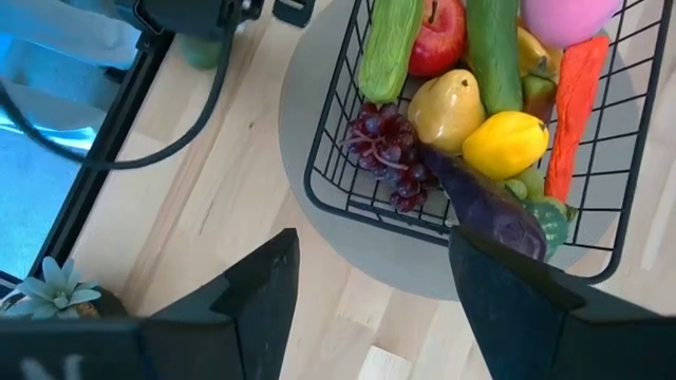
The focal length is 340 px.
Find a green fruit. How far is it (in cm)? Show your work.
Pixel: (399, 16)
Edge pixels: (367, 44), (410, 54)
Span in pixels = √((410 - 367)² + (54 - 44)²) = 44 px
Real span ≈ 3.7 cm
Distance = focal length × real span / span in pixels = 340 × 3.7 / 44 = 28.6 cm
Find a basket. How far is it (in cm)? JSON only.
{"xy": [343, 190], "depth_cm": 35.4}
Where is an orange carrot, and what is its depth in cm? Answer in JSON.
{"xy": [583, 61], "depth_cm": 27.3}
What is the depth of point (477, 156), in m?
0.28
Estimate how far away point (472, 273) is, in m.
0.08
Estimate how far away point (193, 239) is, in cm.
35.9
